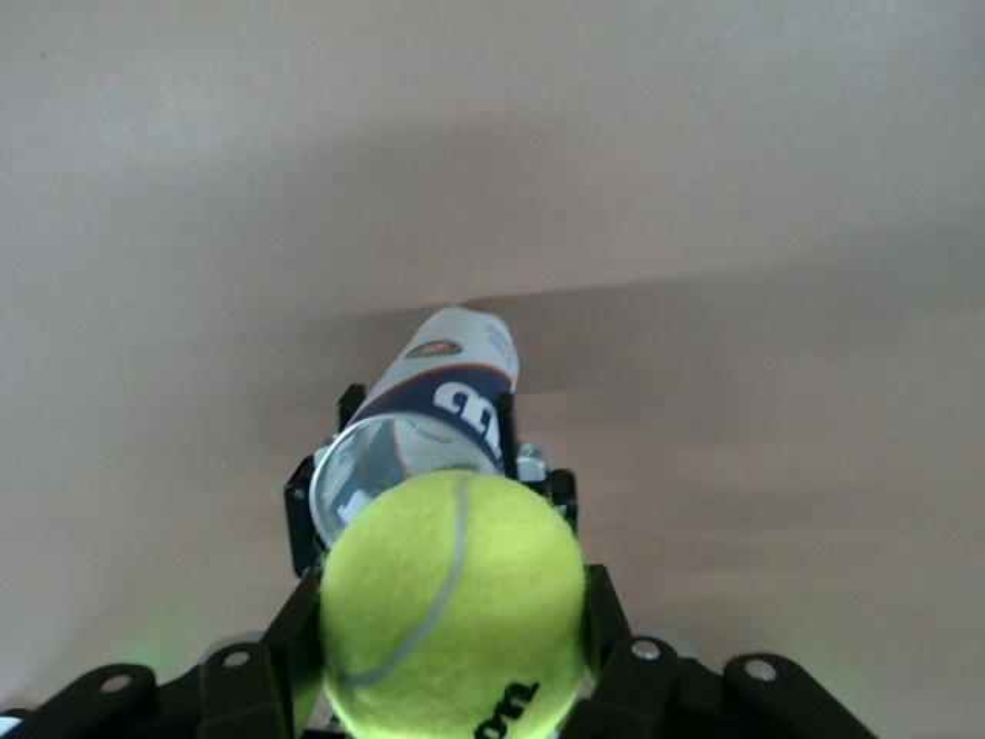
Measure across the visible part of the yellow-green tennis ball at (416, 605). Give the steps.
True size ≈ 5.9 cm
Opposite edges: (322, 605), (582, 605)
Size in the image = 582 - 322 = 260 px
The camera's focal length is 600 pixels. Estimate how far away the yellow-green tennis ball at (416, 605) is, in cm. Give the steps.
Depth = focal length * true size / size in the image = 600 * 5.9 / 260 = 13.6 cm
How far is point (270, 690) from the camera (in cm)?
10.1
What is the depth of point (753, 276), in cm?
37.9
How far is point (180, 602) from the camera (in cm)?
62.2
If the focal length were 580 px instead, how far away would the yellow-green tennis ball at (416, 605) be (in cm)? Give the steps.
Depth = focal length * true size / size in the image = 580 * 5.9 / 260 = 13.2 cm
